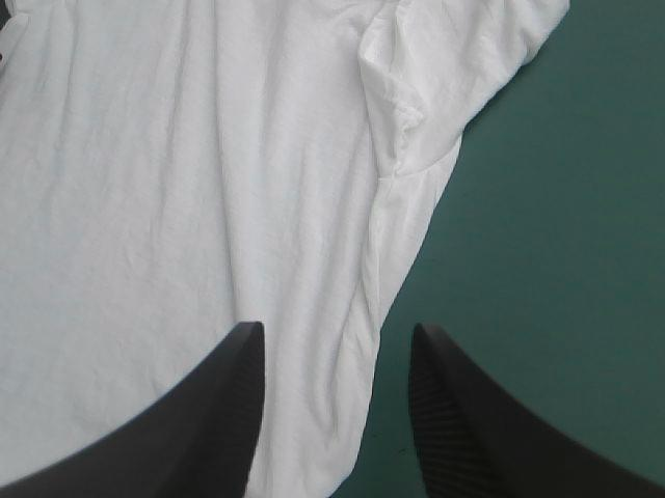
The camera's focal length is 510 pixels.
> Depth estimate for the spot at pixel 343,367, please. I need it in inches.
13.8
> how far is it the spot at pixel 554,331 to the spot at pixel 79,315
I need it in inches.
13.1
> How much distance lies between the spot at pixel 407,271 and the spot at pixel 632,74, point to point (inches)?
8.9
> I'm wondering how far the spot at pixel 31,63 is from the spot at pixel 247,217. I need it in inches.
8.9
